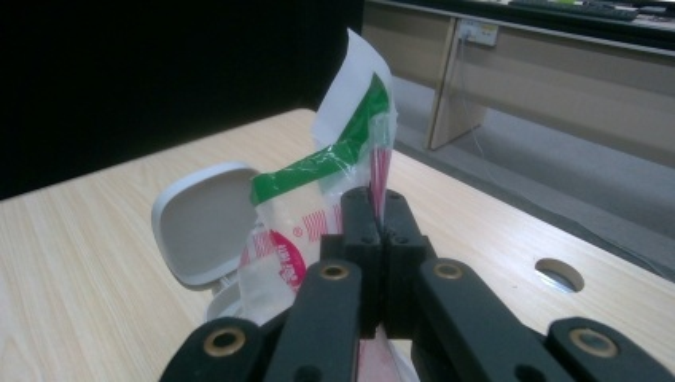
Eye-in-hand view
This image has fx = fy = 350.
[request] Give the range difference of the surface at (223, 34) relative to the surface at (175, 198). Measure in cm.
[reply] 81.8 cm
[request] Check: the surface at (94, 214) nearer than 20 cm to camera?
[reply] no
[request] What's the range from the camera to the surface at (545, 198)? Measure in cm.
[reply] 161.9 cm
[request] When you look at this picture and think about how far things are from the camera, which would you say is nearer, the surface at (161, 45) or the surface at (422, 150)?
[reply] the surface at (161, 45)
[request] distance the surface at (164, 118) and the surface at (161, 45)
Measure in cm.
[reply] 19.1 cm
